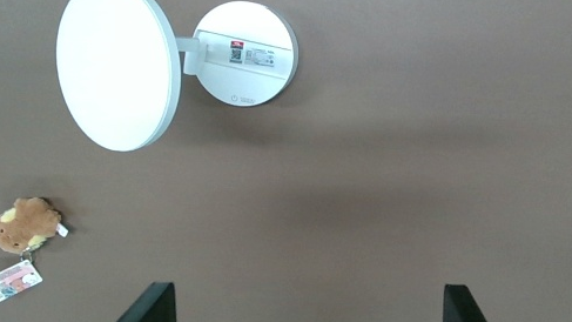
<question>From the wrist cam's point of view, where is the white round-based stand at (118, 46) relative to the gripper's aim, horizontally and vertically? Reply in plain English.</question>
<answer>Roughly 5.5 in to the left and 4.0 in up.</answer>
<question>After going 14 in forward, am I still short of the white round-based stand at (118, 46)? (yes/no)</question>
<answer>no</answer>
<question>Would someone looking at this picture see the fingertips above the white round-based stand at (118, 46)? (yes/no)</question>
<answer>No.</answer>
